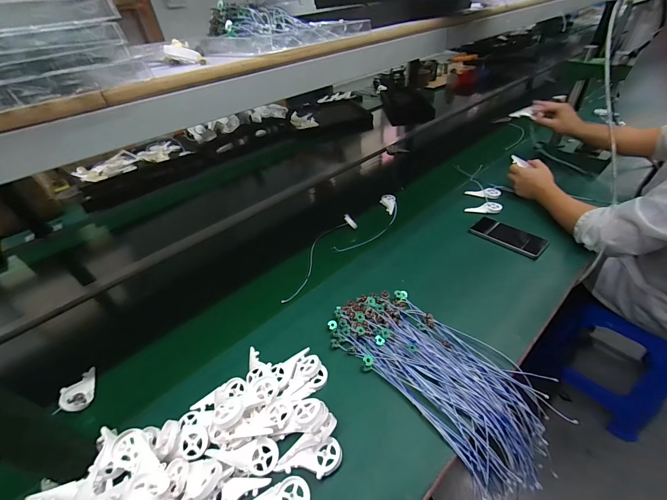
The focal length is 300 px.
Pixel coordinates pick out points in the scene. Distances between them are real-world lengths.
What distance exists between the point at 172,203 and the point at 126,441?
99.5 cm

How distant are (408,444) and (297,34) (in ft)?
2.063

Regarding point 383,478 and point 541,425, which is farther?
point 541,425

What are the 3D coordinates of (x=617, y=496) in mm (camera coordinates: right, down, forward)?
(958, 833, 1015)

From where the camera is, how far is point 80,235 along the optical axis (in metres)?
1.080

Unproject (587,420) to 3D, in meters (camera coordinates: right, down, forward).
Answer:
(0.914, 0.616, 1.081)

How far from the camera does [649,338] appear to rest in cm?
86.1

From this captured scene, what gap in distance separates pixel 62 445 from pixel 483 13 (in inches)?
42.75

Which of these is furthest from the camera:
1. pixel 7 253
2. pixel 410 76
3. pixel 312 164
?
pixel 312 164

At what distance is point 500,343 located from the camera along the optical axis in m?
0.579

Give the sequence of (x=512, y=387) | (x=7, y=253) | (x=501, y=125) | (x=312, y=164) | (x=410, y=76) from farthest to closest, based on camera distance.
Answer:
(x=312, y=164) > (x=410, y=76) > (x=501, y=125) > (x=7, y=253) > (x=512, y=387)

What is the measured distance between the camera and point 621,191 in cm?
83.7

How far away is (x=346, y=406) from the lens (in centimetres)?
47.7

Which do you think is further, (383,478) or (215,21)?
(215,21)

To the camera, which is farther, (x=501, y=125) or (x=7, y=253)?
(x=501, y=125)

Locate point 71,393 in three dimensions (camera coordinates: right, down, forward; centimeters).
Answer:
(-46.1, 25.3, 52.9)

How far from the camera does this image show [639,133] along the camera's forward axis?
0.793 meters

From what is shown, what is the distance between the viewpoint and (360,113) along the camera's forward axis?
153.2 cm

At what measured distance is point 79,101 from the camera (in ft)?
0.986

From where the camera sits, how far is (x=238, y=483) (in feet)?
1.317

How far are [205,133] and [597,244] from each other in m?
1.393

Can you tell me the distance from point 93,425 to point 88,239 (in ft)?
2.679

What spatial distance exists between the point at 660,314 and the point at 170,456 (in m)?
1.118
